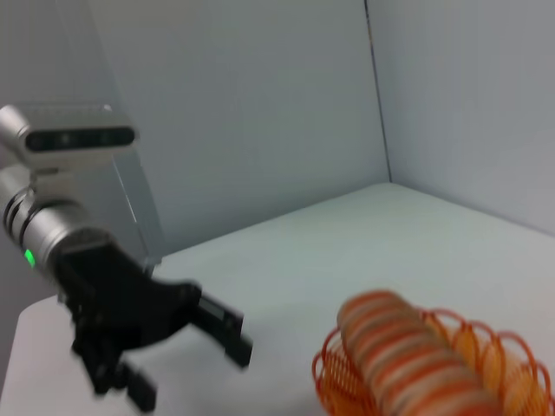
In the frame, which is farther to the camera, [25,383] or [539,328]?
[25,383]

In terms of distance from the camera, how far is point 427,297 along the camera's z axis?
519mm

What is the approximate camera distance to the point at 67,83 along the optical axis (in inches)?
36.42

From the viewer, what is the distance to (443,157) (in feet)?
2.402

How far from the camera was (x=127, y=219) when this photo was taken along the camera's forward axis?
110.7 centimetres

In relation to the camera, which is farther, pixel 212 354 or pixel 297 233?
pixel 297 233

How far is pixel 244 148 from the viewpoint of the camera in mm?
803

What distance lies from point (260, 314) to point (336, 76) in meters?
0.419

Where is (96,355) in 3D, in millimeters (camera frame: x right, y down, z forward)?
(-121, 95, 344)

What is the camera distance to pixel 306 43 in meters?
0.786

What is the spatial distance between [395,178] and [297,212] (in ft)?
0.590

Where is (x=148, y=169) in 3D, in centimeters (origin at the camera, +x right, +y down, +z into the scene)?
(-19.8, -5.9, 77.3)

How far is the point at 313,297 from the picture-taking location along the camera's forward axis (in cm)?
56.9

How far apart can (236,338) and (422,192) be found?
0.512m

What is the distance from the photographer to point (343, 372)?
400mm

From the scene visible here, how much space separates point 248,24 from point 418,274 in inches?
16.91

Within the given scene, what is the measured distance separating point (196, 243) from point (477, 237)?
1.385 ft

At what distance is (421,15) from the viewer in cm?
67.8

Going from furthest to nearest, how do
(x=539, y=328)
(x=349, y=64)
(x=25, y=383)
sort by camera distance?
(x=349, y=64)
(x=25, y=383)
(x=539, y=328)

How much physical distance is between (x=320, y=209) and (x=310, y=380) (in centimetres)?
42.0

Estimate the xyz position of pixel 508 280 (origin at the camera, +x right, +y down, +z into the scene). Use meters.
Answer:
(0.220, 0.070, 0.518)

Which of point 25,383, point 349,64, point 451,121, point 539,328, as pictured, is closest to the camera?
point 539,328
